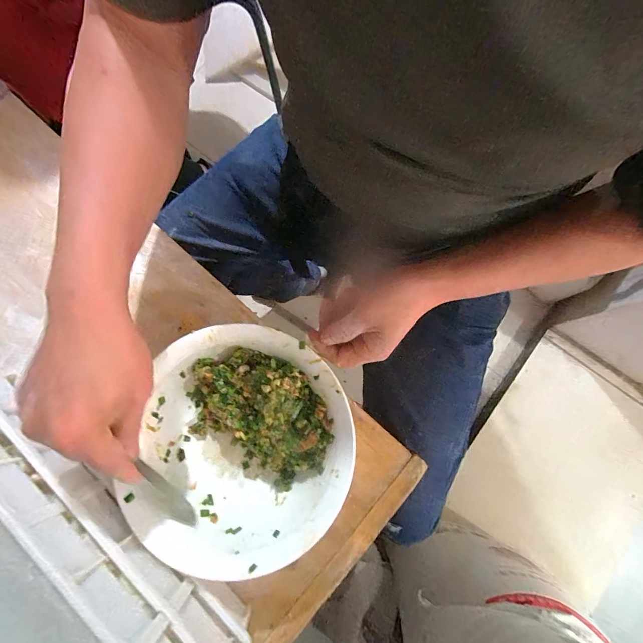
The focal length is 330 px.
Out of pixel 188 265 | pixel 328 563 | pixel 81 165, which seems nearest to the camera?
pixel 81 165

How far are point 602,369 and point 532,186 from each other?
925 mm

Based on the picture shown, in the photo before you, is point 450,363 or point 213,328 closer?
point 213,328

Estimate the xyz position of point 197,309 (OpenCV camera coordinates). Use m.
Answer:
(-0.152, -0.014, 0.401)

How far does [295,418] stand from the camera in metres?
0.319

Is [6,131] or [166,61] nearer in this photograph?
[166,61]

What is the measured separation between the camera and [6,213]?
0.438 metres

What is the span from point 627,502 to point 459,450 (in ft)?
2.600

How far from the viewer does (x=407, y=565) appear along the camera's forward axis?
2.398ft

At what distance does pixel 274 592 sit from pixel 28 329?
0.419 metres

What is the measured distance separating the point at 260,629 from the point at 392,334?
329 millimetres

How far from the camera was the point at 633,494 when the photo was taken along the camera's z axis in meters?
0.837

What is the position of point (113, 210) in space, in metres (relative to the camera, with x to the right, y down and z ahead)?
(-0.156, -0.084, 0.246)

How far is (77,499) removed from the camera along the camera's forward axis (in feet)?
0.919

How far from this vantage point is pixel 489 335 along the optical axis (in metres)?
0.419

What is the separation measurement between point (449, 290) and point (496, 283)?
0.142ft

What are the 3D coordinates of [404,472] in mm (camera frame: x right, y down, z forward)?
(92, 168, 362)

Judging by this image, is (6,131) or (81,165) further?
(6,131)

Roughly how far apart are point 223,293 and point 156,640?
0.313 metres

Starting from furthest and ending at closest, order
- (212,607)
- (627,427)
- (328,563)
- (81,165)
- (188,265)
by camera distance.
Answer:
(627,427)
(188,265)
(328,563)
(212,607)
(81,165)

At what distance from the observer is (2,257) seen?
42.6 cm

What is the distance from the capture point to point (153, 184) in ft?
0.913

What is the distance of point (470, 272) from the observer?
1.001 feet
